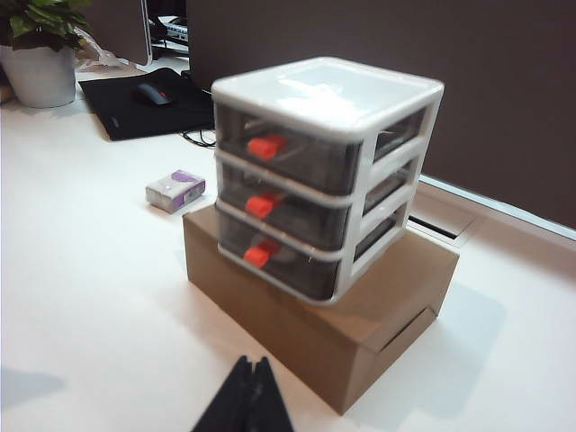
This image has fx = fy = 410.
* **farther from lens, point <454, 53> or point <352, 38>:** point <352, 38>
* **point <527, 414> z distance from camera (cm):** 37.1
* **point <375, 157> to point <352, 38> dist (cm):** 48.7
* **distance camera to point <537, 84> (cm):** 56.4
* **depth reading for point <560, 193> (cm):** 59.9
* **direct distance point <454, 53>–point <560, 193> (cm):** 25.8
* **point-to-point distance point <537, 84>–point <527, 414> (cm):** 42.7
